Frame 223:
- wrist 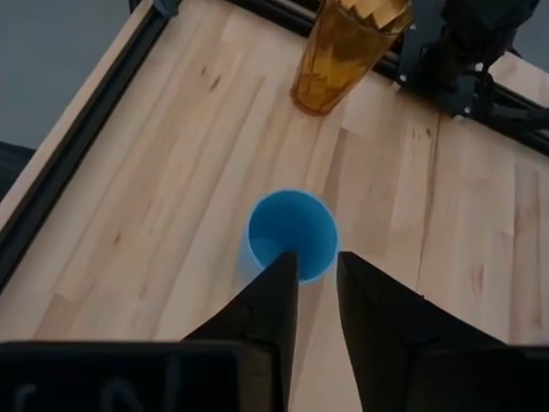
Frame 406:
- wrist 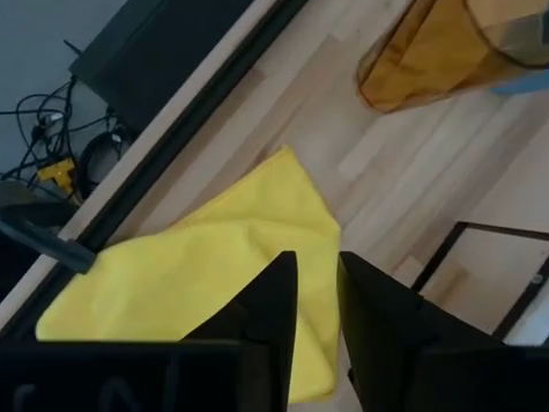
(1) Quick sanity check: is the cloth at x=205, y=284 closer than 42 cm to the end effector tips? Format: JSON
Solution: {"value": true}
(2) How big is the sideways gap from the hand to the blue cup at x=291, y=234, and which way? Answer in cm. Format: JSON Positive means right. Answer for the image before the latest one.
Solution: {"right_cm": -0.8}
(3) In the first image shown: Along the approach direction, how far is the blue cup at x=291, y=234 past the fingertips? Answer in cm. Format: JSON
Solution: {"value_cm": 24.6}
